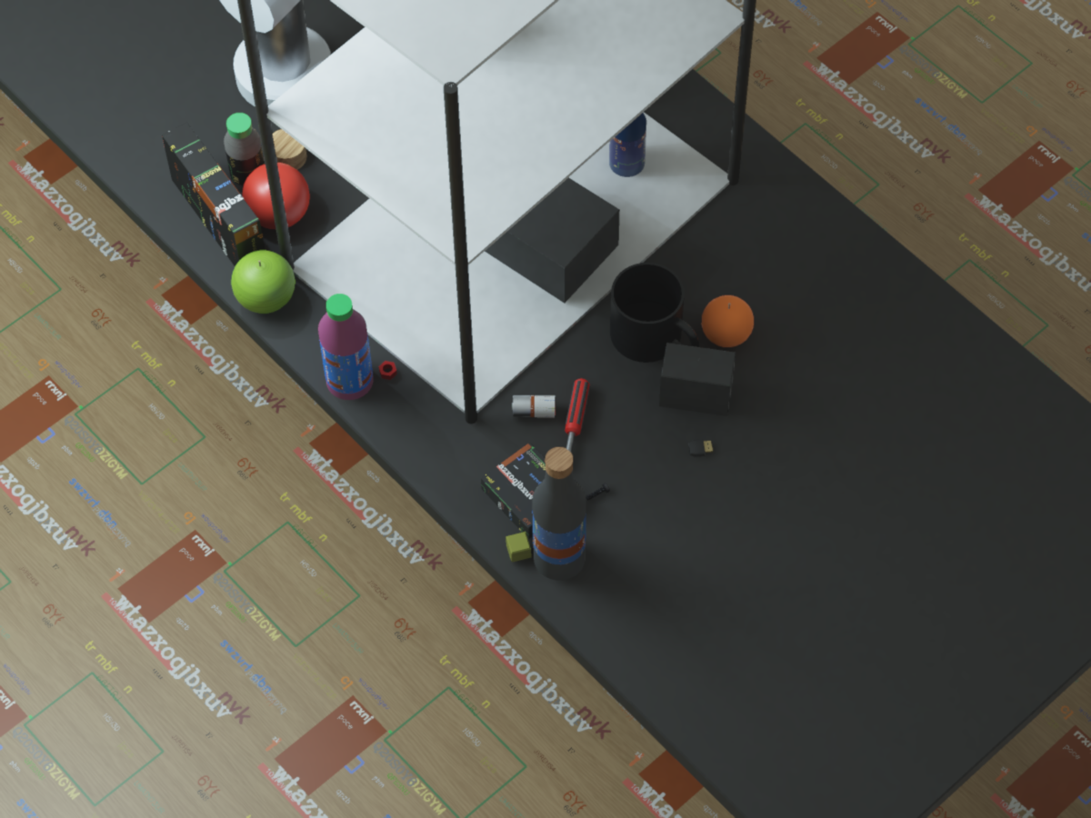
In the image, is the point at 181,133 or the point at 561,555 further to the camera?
the point at 181,133

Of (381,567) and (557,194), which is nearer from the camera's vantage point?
(557,194)

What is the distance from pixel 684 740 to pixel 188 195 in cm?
94.3

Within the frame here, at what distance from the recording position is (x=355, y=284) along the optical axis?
124.53 inches

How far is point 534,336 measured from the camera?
3123 millimetres

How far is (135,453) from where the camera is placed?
3853 mm

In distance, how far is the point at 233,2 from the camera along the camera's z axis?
315.9 centimetres

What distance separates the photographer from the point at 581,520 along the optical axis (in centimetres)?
286.1

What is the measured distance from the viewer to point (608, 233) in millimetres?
3137

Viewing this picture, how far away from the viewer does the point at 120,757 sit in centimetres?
360.3

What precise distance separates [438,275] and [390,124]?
32.0cm

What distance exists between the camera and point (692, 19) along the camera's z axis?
9.733ft

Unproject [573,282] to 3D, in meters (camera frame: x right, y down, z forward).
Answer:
(0.034, -0.154, 3.129)

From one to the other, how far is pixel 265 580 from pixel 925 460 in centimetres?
112.6

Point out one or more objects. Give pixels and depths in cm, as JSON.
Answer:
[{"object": "bottle", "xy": [242, 149], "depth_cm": 316.9}]

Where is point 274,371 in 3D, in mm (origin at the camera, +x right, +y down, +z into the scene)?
(-415, -58, 3925)

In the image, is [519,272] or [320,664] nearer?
[519,272]

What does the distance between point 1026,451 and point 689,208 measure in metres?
0.523
